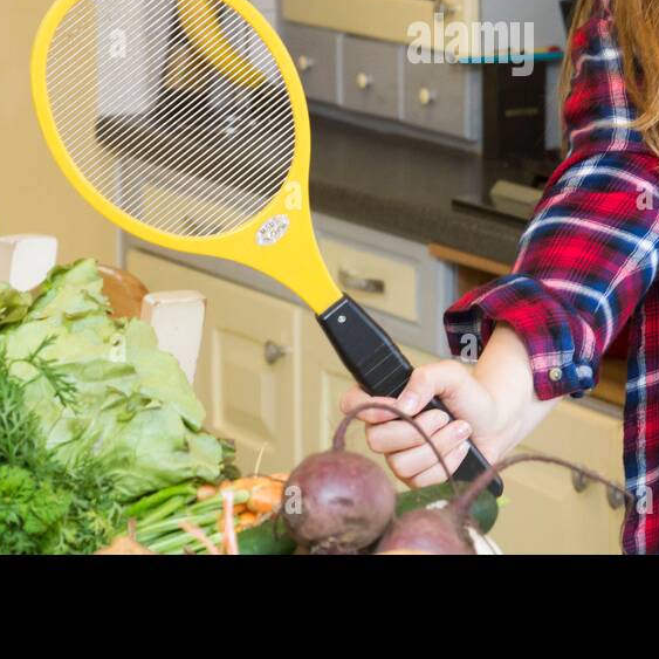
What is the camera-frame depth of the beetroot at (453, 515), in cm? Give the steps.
Opposite edges: (374, 551), (601, 475)
True span across the line of sight ≈ 10.9 cm
Apparent span = √((601 - 374)² + (551 - 475)²) = 239 px
Focal length ≈ 1770 px
Depth = focal length × true span / apparent span = 1770 × 10.9 / 239 = 80.7 cm
